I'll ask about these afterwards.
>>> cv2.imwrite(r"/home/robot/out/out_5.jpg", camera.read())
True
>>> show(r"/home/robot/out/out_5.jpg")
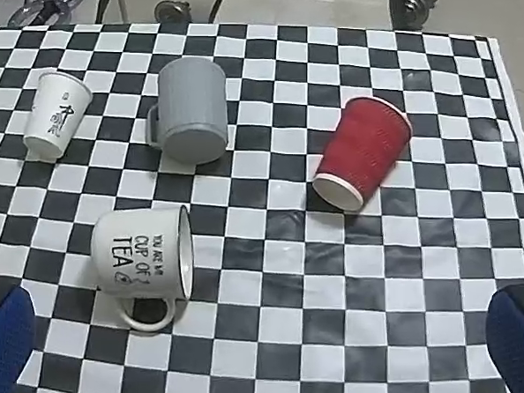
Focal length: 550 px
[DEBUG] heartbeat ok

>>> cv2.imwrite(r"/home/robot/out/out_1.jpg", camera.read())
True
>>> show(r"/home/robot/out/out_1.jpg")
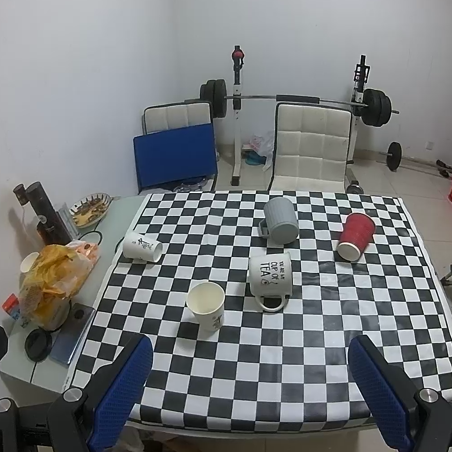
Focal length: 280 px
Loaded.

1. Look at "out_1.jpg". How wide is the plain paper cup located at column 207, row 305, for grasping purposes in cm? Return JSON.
{"value_cm": 7.0}
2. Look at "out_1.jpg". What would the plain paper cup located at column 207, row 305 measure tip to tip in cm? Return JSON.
{"value_cm": 10.1}
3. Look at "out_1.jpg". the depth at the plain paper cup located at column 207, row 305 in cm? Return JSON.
{"value_cm": 53.0}
